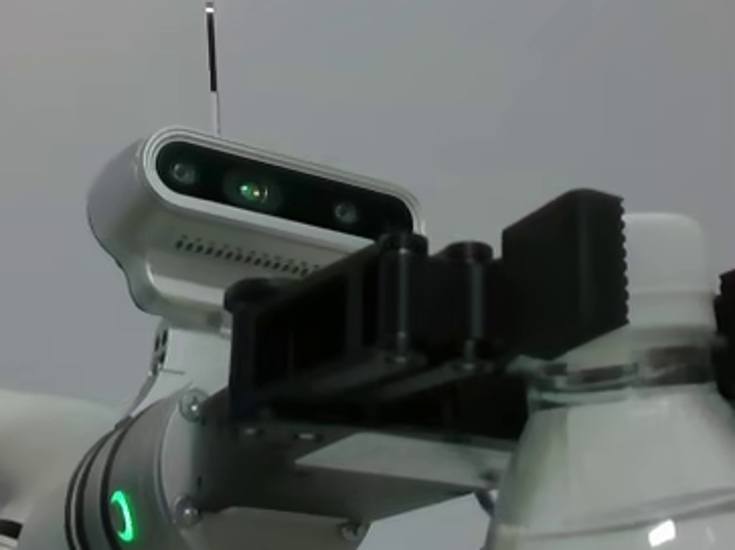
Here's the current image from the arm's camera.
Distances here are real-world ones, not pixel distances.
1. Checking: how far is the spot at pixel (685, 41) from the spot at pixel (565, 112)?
about 92 millimetres
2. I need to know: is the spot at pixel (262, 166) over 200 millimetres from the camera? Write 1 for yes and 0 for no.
1
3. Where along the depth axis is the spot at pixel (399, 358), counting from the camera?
about 149 millimetres
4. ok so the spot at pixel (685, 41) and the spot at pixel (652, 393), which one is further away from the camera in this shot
the spot at pixel (685, 41)
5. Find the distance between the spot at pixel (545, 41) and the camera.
about 800 millimetres
